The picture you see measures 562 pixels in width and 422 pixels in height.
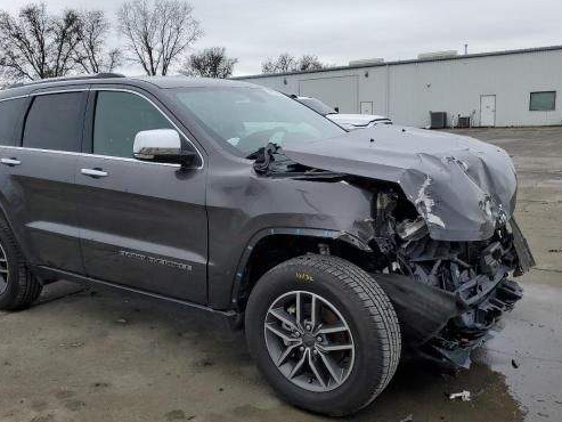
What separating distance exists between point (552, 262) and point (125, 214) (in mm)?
4215

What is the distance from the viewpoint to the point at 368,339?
2.82 m

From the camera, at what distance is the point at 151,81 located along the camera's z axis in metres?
3.86

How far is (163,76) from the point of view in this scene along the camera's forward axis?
4114 mm

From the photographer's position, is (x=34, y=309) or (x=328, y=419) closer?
(x=328, y=419)

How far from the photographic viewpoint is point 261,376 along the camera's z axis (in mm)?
3540

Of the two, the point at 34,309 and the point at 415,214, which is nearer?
the point at 415,214

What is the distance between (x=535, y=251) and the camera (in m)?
6.35

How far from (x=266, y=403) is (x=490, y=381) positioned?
132 cm

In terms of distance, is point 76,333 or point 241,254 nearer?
point 241,254

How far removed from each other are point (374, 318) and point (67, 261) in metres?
2.36

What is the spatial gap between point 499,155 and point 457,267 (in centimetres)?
92

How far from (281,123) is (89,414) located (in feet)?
7.14

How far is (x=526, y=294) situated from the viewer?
4.97 meters

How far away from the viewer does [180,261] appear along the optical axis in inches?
137

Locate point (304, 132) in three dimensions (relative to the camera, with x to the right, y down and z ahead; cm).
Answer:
(16, -54, 411)

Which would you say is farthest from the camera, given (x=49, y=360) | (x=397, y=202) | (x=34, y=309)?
(x=34, y=309)

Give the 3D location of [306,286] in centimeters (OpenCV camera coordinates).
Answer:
(13, 38, 300)

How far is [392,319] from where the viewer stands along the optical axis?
9.48ft

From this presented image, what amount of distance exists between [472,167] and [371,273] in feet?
2.71

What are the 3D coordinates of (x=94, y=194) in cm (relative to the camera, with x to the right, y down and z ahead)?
(-124, -11, 386)

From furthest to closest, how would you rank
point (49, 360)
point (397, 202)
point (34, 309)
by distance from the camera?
point (34, 309) → point (49, 360) → point (397, 202)

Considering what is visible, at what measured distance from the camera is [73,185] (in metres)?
3.97
